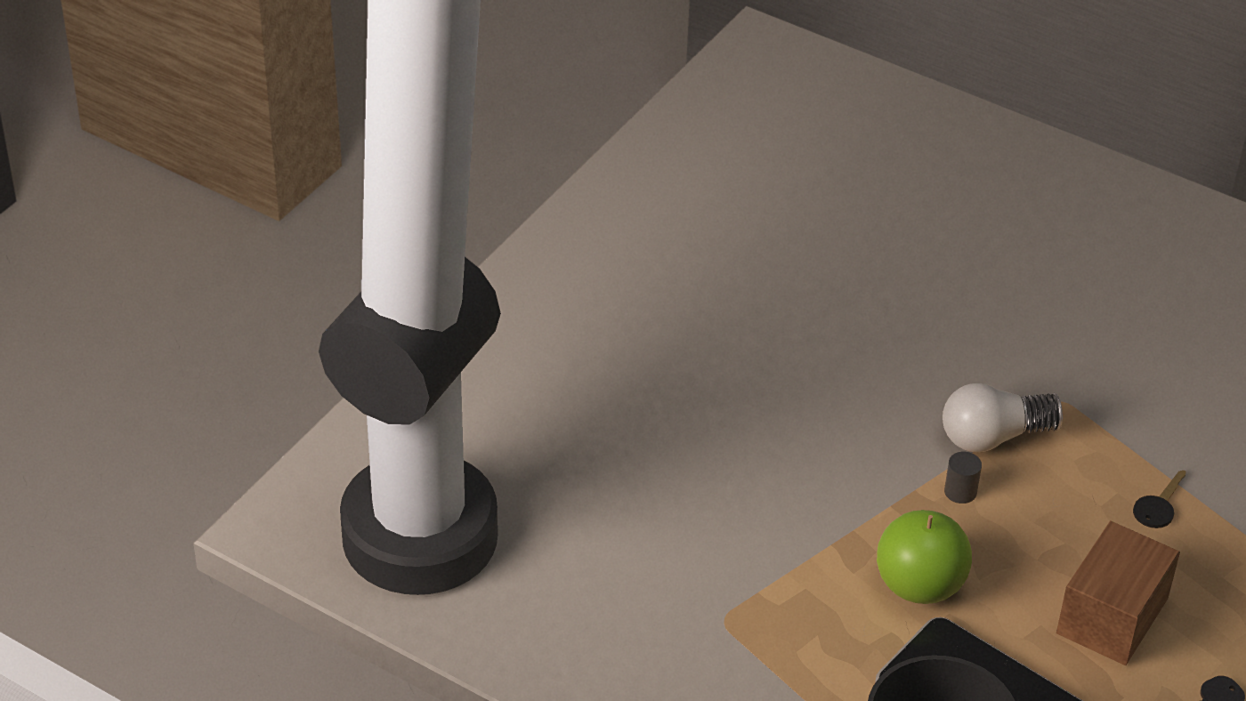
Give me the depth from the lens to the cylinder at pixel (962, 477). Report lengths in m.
Around 1.69 meters
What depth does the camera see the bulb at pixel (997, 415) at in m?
Around 1.71 meters
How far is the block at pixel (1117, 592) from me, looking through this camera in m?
Around 1.59 meters
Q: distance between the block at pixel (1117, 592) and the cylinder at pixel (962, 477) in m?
Around 0.14 meters
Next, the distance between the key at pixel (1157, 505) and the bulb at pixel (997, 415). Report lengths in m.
Around 0.12 meters
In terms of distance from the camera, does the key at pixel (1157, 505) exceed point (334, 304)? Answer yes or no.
No
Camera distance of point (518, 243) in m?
Around 1.88 meters
